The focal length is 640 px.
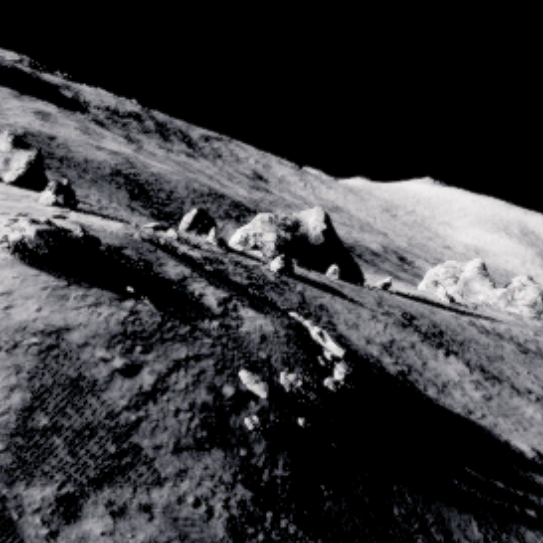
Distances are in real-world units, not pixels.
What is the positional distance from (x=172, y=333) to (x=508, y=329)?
5522 centimetres

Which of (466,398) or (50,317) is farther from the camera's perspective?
(466,398)

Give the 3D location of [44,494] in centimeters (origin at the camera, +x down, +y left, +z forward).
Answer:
(362, 375, 1063)

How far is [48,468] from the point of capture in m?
11.3

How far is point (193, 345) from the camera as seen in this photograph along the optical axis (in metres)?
19.4

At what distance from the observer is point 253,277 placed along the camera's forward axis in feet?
127

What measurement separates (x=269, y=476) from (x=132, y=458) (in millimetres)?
3559

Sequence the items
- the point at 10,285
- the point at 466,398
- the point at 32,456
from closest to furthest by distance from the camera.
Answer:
the point at 32,456, the point at 10,285, the point at 466,398

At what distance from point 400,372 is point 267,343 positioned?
1190 cm

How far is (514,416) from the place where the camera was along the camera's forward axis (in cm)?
3329

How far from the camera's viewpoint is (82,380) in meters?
14.7

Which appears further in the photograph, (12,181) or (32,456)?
(12,181)

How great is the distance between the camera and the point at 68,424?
42.1 ft

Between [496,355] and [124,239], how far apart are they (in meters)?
32.0

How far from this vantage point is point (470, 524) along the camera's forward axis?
18.6m

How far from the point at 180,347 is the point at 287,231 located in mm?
44931

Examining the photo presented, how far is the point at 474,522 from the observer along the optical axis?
18908 millimetres

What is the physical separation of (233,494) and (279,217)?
51770 mm

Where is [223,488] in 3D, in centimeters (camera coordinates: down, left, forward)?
(449, 104, 1374)

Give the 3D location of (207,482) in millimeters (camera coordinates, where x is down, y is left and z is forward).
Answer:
(4357, 1369, 13694)

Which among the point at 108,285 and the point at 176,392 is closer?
the point at 176,392

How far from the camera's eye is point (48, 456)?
38.1 feet

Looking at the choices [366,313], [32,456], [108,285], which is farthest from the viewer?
[366,313]
